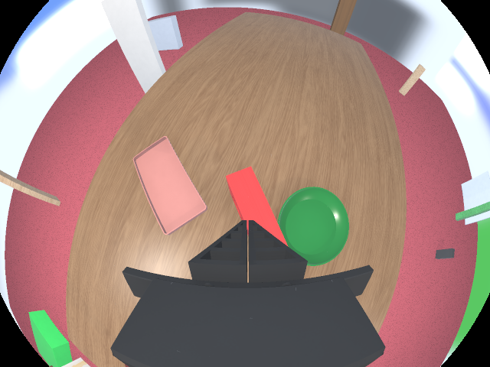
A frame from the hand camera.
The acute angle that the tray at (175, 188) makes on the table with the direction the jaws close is 55 degrees.
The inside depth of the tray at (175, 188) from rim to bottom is 0.009 metres.
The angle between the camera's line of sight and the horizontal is 71 degrees.
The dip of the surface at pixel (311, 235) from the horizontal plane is 0 degrees.
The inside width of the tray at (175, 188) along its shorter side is 0.082 metres.
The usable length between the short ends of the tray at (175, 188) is 0.172 metres.
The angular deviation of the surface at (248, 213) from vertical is 90 degrees.
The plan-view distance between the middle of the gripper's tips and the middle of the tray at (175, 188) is 0.169 metres.
